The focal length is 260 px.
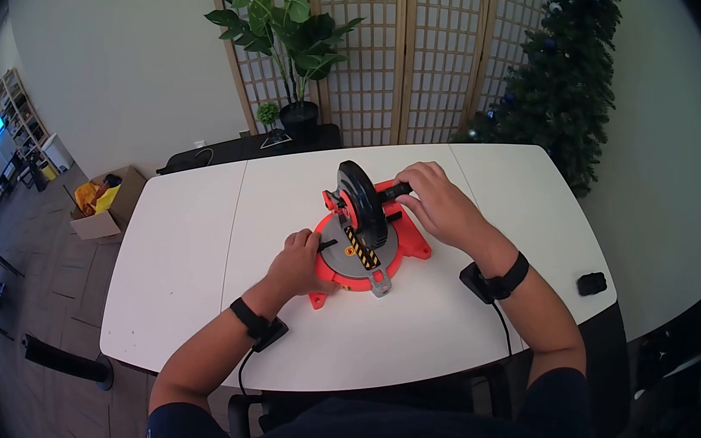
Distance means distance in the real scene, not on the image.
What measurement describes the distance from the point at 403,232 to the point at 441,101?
3.440 feet

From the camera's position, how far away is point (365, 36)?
95.2cm

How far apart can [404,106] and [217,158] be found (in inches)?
39.35

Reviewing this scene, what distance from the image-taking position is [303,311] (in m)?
0.47

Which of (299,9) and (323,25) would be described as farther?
(323,25)

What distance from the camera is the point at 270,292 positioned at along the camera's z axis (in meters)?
0.36

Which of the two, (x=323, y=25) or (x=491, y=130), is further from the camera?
(x=491, y=130)

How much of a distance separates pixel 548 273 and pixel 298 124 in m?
1.14

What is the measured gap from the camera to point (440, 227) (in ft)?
1.05

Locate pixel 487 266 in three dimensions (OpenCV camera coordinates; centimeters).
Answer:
(17.8, 6.1, 30.3)

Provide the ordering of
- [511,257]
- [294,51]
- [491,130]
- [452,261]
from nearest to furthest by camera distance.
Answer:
1. [511,257]
2. [452,261]
3. [294,51]
4. [491,130]

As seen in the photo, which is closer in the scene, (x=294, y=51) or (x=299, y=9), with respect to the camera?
(x=299, y=9)

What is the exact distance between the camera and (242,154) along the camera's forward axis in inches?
45.98

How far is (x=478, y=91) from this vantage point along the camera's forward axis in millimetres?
1197

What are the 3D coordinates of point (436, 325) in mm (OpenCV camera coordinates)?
(165, 202, 453)

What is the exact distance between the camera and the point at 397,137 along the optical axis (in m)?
1.40

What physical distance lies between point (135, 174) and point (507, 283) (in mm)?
1937

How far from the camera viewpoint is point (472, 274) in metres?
0.35

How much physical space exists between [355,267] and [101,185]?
6.899 ft

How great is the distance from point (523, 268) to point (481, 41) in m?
1.24

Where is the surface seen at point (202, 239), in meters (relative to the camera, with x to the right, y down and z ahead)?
(-0.507, 0.072, 0.799)

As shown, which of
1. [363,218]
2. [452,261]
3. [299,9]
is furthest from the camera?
[299,9]

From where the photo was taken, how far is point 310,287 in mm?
424
